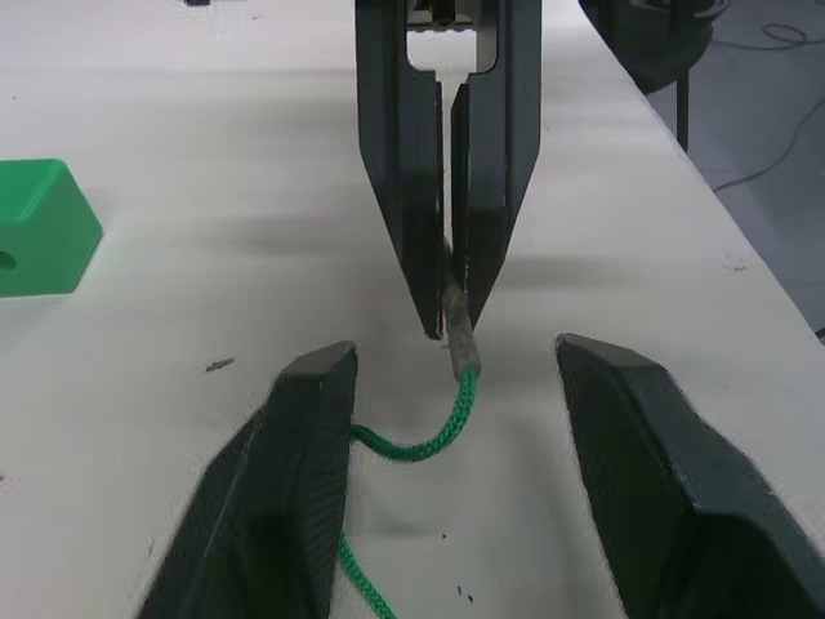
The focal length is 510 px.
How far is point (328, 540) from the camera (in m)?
0.07
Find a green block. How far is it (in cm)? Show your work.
Location: (49, 228)
Edge pixels: (50, 160), (50, 293)
Apparent size = 293 − 160 = 133 px
Physical size ≈ 3.9 cm
Depth = focal length × physical size ÷ apparent size = 510 × 3.9 ÷ 133 = 15.0 cm
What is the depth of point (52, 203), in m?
0.14
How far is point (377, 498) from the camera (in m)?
0.11
